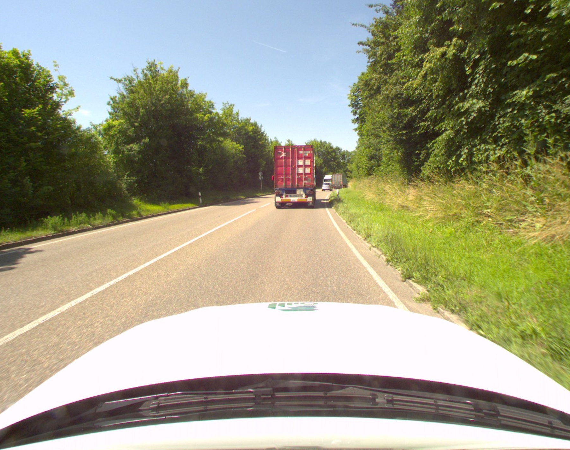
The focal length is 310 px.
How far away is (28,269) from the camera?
570 centimetres

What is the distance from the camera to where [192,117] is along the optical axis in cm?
2576

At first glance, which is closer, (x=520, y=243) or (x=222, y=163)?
(x=520, y=243)

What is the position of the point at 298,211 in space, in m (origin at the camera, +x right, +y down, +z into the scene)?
(0.63, -0.69, 15.37)

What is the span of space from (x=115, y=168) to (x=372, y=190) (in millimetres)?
17808

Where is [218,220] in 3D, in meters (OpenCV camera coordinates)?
(-2.61, -0.20, 12.27)

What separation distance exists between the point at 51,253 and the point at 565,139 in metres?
11.2

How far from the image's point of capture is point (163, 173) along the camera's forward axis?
79.6 ft

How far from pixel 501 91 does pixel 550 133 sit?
227 cm

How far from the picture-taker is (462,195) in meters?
8.91

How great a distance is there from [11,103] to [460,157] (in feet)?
55.6

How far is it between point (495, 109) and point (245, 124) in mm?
44911

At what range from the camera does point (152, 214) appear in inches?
619

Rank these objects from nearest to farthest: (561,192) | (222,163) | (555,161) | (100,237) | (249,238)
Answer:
(561,192), (555,161), (249,238), (100,237), (222,163)

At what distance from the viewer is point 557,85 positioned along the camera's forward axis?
5903mm

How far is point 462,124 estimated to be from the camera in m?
8.97

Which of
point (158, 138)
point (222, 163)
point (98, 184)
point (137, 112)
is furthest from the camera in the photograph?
point (222, 163)

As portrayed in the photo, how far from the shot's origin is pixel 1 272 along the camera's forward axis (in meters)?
5.56

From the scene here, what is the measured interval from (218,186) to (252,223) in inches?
1119

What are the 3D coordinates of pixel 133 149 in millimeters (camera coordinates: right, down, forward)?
(-10328, -5092, 20698)

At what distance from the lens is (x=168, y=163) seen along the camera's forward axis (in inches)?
959

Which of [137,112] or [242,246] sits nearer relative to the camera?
[242,246]

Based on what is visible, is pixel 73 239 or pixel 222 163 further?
pixel 222 163
